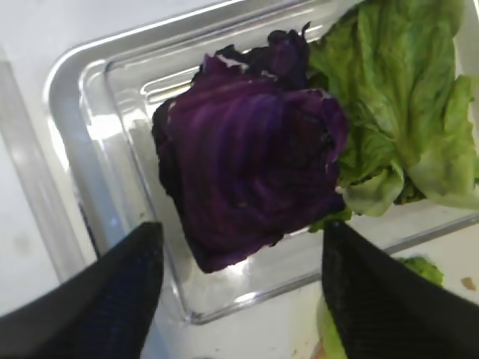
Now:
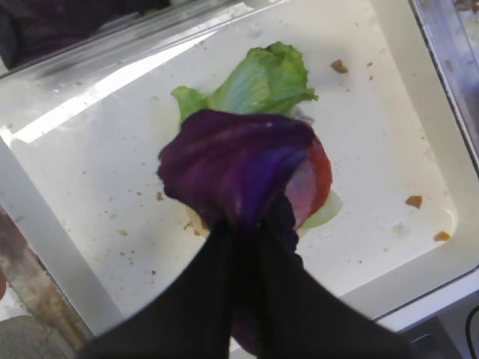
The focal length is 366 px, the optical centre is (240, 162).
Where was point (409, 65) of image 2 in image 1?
out of view
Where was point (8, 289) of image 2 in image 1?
out of view
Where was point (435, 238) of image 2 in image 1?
out of view
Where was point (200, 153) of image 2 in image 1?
moved
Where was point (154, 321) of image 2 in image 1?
on the gripper
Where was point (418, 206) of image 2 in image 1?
out of view
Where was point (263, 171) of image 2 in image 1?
moved
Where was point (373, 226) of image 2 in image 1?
out of view
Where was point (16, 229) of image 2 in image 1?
out of view
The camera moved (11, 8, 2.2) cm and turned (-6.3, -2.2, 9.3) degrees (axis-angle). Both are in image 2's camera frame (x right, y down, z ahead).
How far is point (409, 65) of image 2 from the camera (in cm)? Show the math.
Match in image 1: out of view, so can't triangulate
Estimated depth ≈ 22.2 cm
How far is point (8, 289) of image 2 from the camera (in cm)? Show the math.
Match in image 1: out of view, so can't triangulate
Estimated depth ≈ 24.5 cm
